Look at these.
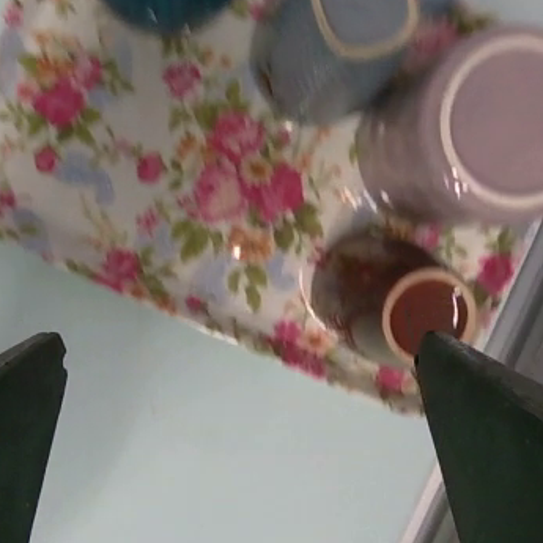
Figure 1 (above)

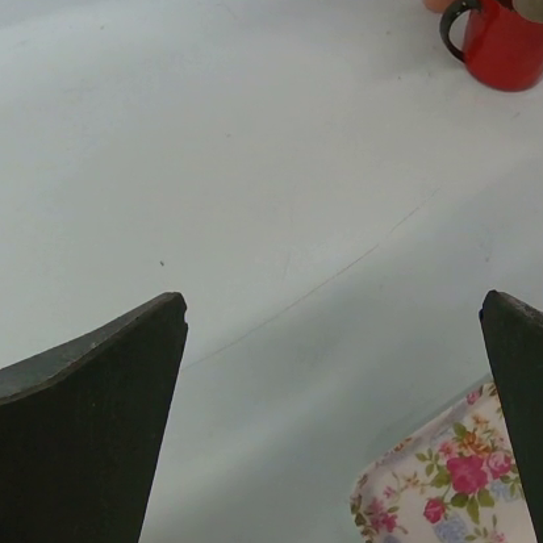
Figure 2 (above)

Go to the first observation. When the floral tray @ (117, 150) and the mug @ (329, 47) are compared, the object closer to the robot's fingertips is the mug.
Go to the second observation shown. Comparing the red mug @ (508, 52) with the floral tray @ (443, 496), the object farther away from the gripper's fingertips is the red mug.
